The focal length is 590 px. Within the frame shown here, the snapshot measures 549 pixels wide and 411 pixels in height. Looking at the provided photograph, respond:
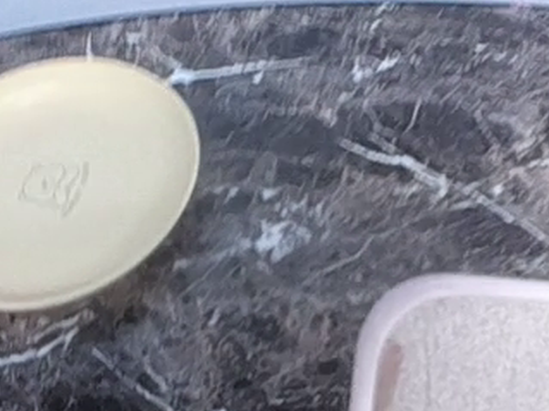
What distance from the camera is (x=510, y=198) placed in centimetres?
38.2

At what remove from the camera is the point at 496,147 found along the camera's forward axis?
411 millimetres

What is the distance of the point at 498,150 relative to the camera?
410 mm

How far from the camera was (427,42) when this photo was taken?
486 millimetres

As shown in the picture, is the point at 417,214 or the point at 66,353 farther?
the point at 417,214

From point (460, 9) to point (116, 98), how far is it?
0.331m

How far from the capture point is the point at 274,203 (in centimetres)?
36.9

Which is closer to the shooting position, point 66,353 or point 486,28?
point 66,353

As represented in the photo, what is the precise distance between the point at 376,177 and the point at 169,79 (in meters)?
0.173

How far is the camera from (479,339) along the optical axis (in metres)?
0.100

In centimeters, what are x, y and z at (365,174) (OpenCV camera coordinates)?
(6.0, -2.1, 38.8)

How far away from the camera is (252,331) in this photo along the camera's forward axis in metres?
0.315

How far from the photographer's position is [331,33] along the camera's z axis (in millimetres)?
483

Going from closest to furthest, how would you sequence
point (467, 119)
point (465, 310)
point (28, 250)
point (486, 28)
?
point (465, 310), point (28, 250), point (467, 119), point (486, 28)

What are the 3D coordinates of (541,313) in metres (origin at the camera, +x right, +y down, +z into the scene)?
(0.049, 0.020, 0.101)

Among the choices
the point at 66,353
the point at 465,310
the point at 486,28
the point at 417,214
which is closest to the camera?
the point at 465,310

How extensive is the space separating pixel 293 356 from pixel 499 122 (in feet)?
0.815

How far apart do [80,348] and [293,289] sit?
124mm

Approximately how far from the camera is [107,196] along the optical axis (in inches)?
14.20

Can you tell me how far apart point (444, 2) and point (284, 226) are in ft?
1.017

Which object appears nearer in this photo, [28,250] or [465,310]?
[465,310]

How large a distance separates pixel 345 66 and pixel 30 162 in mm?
246

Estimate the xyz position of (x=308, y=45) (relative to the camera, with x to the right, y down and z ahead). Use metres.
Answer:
(0.027, -0.130, 0.470)
